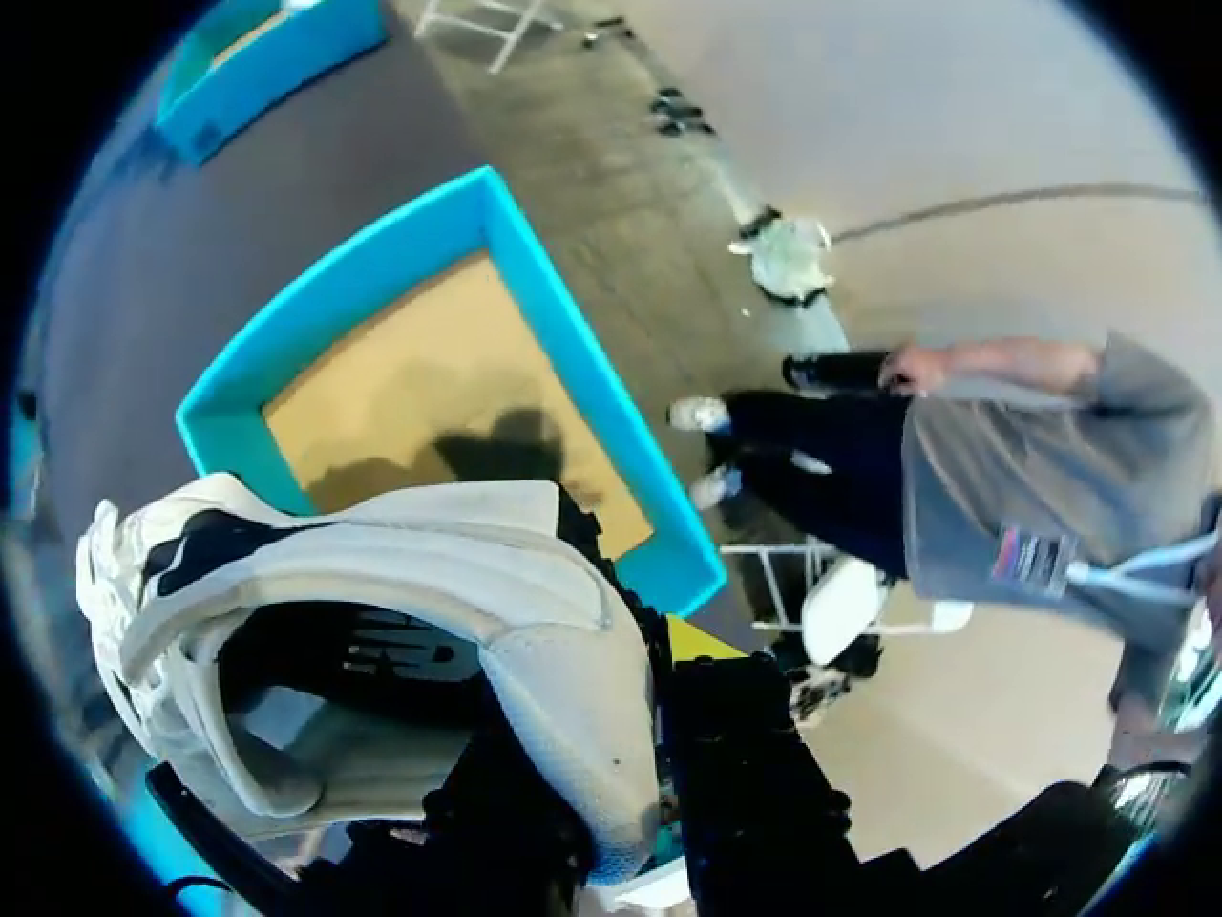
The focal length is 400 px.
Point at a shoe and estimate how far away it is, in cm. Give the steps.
Position in the image: (694, 415)
Endpoints: (669, 415), (728, 415)
Span in pixels = 728 - 669 = 59 px
Physical span ≈ 19.1 cm
Distance from the camera = focal length · physical span / span in pixels = 400 · 19.1 / 59 = 129.5 cm
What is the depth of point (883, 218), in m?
0.873
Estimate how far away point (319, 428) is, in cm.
29.9
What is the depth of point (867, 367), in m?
1.078
